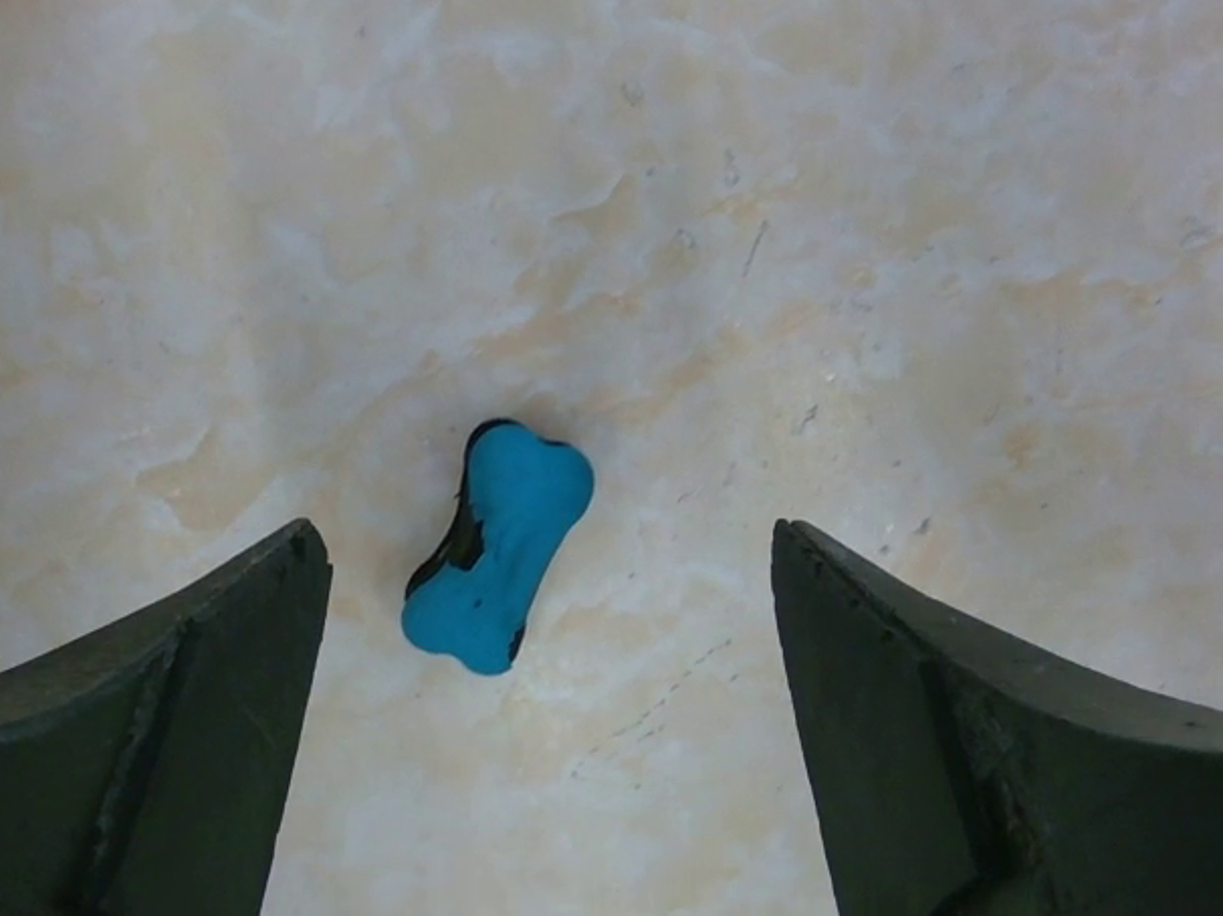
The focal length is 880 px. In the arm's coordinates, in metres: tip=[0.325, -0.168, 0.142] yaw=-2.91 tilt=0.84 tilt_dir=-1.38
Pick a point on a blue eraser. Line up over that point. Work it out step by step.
Blue eraser: at (525, 491)
Where the gripper would land: (534, 488)
Offset right in the picture: about -0.002 m
Offset up in the picture: about -0.001 m
Picture right, in the arm's axes = (cos(yaw), sin(yaw)) = (cos(-2.91), sin(-2.91)) = (-0.973, -0.230)
Picture up, in the arm's axes = (-sin(yaw), cos(yaw)) = (0.230, -0.973)
Move = offset right * picture right + offset up * picture up = -0.002 * (-0.973, -0.230) + (-0.001) * (0.230, -0.973) = (0.002, 0.001) m
Goal = tip + move = (0.325, -0.168) + (0.002, 0.001) = (0.327, -0.167) m
Distance to move = sqrt(0.002^2 + 0.001^2) = 0.002 m
Lined up already (within 0.02 m)? 0.002 < 0.02, so yes
